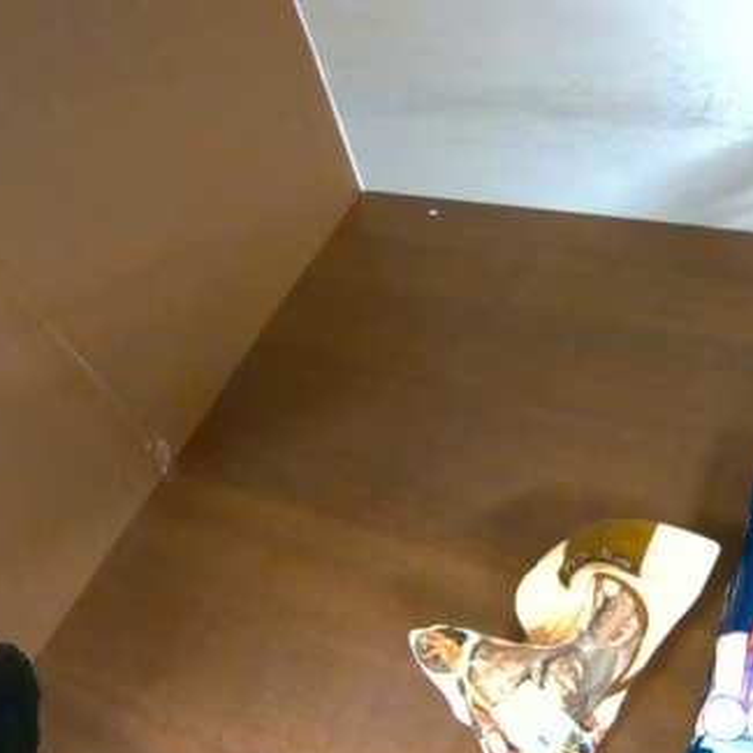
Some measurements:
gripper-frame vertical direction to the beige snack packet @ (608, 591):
Down
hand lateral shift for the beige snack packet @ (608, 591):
Right 85mm
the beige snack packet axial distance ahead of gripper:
343mm
